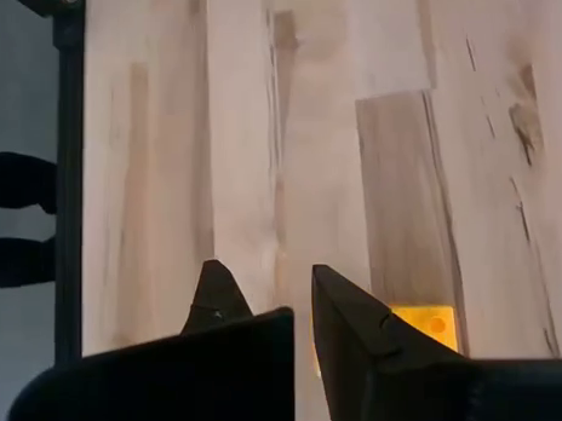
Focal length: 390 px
Which would the camera see as farther away: the spot at x=551, y=52 or the spot at x=307, y=50? Answer: Farther: the spot at x=307, y=50
I want to know how far the spot at x=449, y=334 is from the spot at x=412, y=165. I need it in cm. Answer: Roughly 8.6 centimeters.
am i right that the spot at x=374, y=110 is further from camera than the spot at x=449, y=334
Yes or no? Answer: yes
What is the depth value of the spot at x=397, y=128 (cm)? Answer: The camera is 21.0 centimeters from the spot at x=397, y=128.
Measure how far the spot at x=397, y=128 and the spot at x=307, y=50 are from each other. I need it in cm. Answer: Around 7.2 centimeters.
Camera-to-spot at x=412, y=165 range (cm)? Answer: Estimated at 20.6 centimeters.
